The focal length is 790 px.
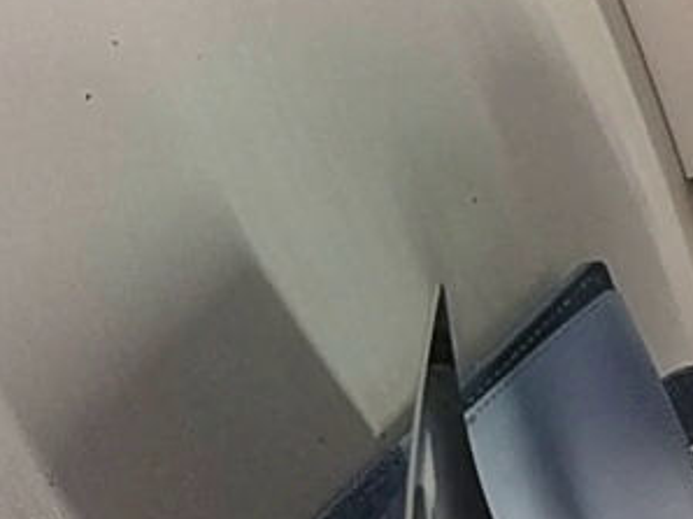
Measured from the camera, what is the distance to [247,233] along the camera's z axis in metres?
0.132

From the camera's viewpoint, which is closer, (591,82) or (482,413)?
(482,413)

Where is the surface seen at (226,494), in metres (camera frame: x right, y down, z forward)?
(-0.019, 0.036, 0.119)

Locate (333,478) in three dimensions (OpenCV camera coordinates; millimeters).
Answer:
(-2, 37, 131)

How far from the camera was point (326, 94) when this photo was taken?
0.149 metres

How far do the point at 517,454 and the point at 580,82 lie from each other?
0.350ft

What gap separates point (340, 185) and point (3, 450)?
0.076 meters

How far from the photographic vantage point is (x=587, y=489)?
154 millimetres

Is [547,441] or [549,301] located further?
[549,301]

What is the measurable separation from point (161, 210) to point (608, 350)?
0.099 meters

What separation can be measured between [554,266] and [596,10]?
0.294ft

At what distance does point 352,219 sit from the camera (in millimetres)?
146

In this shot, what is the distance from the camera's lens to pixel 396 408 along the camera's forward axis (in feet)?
0.466

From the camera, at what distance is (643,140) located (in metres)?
0.218

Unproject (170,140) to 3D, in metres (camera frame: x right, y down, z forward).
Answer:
(-0.029, -0.019, 0.127)

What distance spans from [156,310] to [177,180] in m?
0.022

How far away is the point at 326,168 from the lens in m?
0.145

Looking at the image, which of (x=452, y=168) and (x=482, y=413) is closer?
(x=482, y=413)

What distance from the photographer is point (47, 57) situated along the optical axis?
11.7 cm

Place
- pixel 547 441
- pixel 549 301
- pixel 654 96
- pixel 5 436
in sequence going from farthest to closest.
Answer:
1. pixel 654 96
2. pixel 549 301
3. pixel 547 441
4. pixel 5 436

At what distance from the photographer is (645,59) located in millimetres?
228

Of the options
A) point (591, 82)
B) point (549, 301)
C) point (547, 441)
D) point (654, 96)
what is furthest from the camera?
point (654, 96)

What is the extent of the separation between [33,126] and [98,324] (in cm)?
3.1
